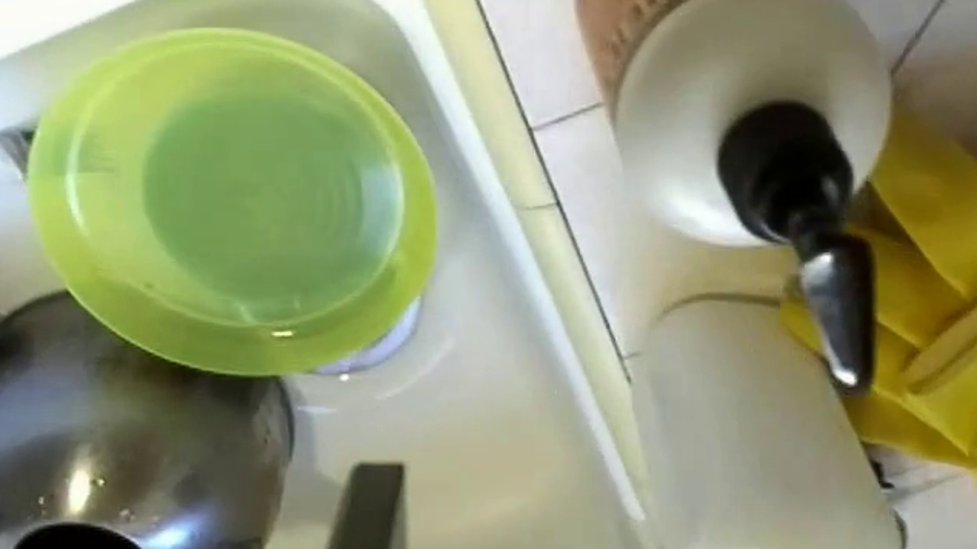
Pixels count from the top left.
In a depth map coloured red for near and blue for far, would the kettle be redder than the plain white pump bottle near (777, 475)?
no

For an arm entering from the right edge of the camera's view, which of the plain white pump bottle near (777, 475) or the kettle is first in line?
the plain white pump bottle

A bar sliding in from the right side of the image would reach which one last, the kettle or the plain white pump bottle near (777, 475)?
the kettle

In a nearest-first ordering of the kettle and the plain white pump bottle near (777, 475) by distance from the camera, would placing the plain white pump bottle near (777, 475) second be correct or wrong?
wrong

